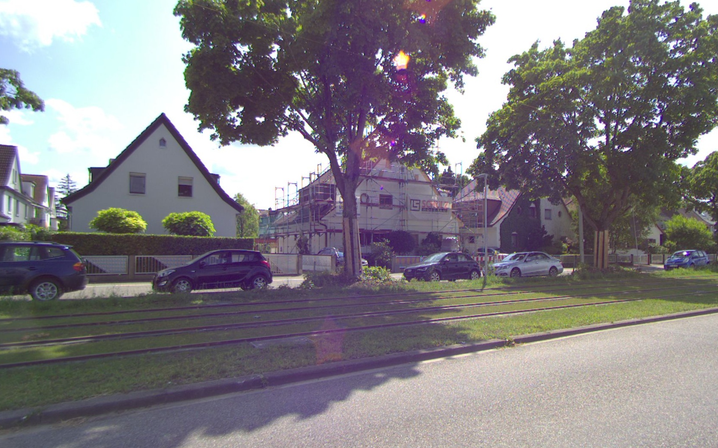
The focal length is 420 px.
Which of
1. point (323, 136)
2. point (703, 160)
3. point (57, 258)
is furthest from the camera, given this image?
point (703, 160)

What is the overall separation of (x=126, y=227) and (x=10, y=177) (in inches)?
1117

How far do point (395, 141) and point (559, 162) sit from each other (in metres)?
9.41

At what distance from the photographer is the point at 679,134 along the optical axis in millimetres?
21442

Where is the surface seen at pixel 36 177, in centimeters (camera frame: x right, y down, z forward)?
(-4212, -584, 5632)

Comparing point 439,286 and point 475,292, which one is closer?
point 475,292

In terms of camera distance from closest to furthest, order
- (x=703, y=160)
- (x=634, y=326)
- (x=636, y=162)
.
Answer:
(x=634, y=326) < (x=636, y=162) < (x=703, y=160)

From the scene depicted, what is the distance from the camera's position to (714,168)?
3040 centimetres

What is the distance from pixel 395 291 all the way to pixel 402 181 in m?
22.0

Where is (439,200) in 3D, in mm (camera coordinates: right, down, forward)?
(6762, -1892, 35281)

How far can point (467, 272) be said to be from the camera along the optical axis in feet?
64.6

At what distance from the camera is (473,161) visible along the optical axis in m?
29.2

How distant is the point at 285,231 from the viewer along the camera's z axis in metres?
39.2

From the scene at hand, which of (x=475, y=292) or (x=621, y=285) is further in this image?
(x=621, y=285)

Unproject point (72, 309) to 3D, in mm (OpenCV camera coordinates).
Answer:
(-6350, 1840, 9496)

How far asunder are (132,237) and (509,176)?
20516 millimetres

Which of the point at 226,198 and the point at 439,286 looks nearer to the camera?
the point at 439,286

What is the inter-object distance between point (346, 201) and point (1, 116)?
35.0ft

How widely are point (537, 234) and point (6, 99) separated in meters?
38.9

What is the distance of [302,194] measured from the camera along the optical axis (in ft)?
119

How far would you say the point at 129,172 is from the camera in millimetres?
25443

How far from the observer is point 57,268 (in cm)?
1201

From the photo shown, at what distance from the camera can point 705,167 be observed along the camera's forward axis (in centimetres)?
3060
